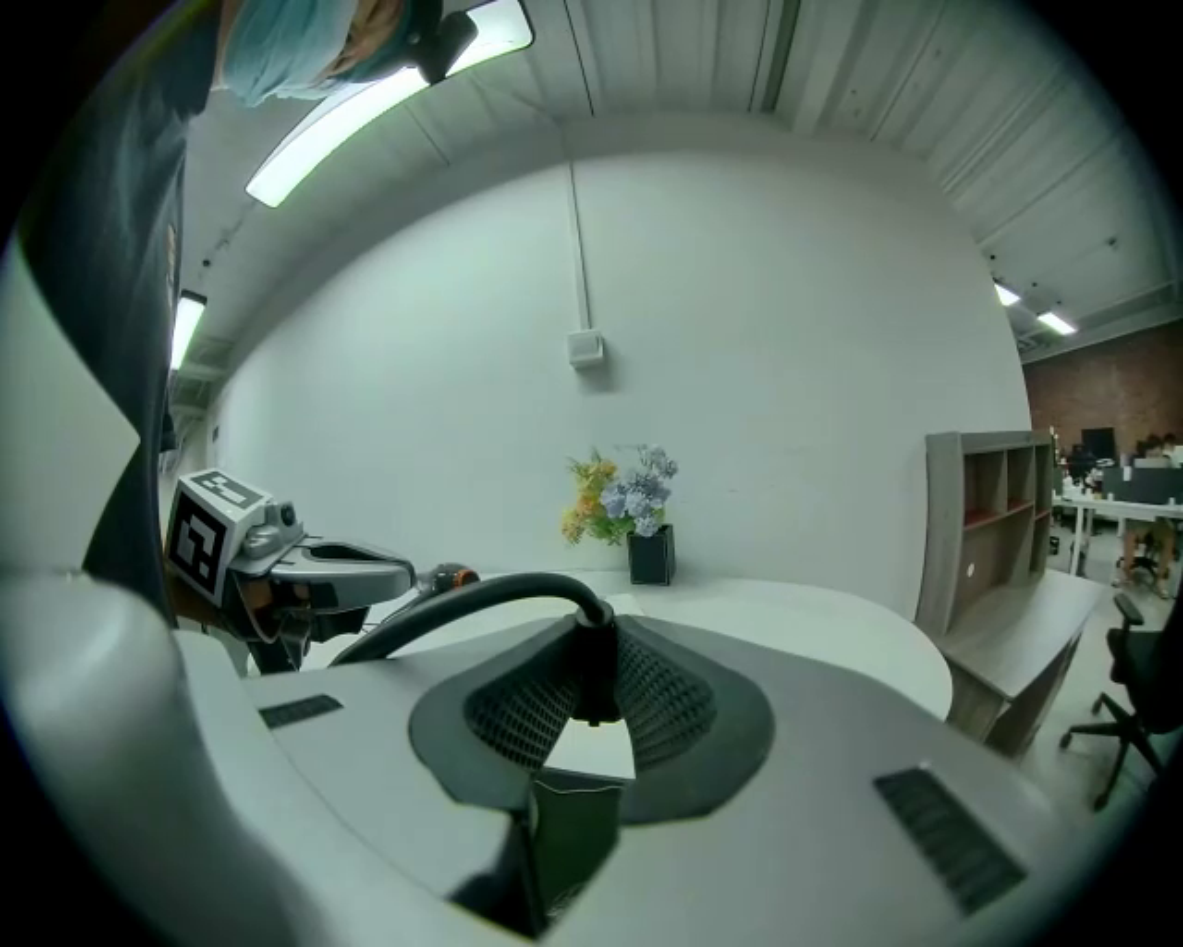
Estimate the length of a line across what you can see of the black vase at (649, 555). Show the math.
Physical span ≈ 9.8 cm
Edge pixels: (628, 557), (672, 554)
Apparent span = √((672 − 628)² + (557 − 554)²) = 44 px
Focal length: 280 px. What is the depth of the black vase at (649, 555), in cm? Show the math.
Depth = focal length × physical span / apparent span = 280 × 9.8 / 44 = 62.4 cm
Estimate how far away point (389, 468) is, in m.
0.856
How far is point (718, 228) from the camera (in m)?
0.659
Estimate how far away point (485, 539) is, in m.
0.796
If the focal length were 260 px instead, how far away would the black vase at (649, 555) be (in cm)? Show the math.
Depth = focal length × physical span / apparent span = 260 × 9.8 / 44 = 57.9 cm
